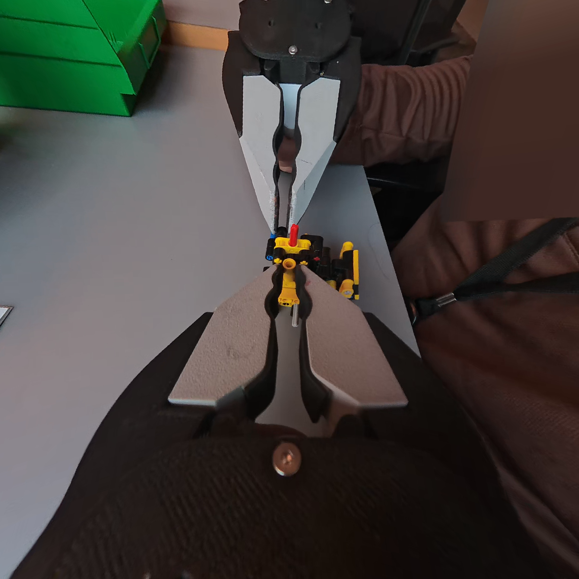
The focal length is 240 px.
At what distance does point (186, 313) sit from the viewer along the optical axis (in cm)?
18.2

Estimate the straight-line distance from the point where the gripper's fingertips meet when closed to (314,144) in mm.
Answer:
79

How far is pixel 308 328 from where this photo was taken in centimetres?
8.7

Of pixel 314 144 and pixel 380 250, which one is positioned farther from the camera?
pixel 380 250

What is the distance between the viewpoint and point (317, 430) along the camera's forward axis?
15.6 centimetres

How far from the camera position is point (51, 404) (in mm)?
146

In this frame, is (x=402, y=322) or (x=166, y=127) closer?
(x=402, y=322)

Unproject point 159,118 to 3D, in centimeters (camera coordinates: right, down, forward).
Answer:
(-15.3, -20.1, 28.7)

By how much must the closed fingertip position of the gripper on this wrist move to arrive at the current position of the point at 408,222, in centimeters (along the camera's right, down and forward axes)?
(20.9, -10.3, 27.5)

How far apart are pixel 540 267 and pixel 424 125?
0.207m

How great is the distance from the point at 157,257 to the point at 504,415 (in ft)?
0.875

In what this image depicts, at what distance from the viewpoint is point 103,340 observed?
0.166 m

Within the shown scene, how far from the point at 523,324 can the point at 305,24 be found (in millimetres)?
238

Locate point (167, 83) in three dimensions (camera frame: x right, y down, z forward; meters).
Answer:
(-0.163, -0.275, 0.325)

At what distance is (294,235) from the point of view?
14.8 cm

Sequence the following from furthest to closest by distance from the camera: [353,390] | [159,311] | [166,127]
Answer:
[166,127], [159,311], [353,390]

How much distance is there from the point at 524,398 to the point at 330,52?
9.51 inches

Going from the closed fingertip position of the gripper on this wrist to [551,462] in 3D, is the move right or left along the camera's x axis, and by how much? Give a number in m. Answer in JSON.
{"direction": "right", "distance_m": 0.141}

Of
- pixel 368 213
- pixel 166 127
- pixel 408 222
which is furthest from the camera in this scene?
pixel 408 222

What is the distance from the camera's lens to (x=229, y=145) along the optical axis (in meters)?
0.279

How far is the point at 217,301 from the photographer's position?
7.46 inches

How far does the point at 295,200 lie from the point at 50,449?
201 mm

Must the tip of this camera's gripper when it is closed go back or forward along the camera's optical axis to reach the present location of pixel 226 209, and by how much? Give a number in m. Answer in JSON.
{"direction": "forward", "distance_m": 0.082}

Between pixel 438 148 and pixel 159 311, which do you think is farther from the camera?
pixel 438 148

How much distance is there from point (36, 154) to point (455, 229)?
0.407m

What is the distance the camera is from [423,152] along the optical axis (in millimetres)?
301

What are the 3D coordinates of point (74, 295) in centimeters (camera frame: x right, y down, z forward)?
(-15.7, 0.4, 17.8)
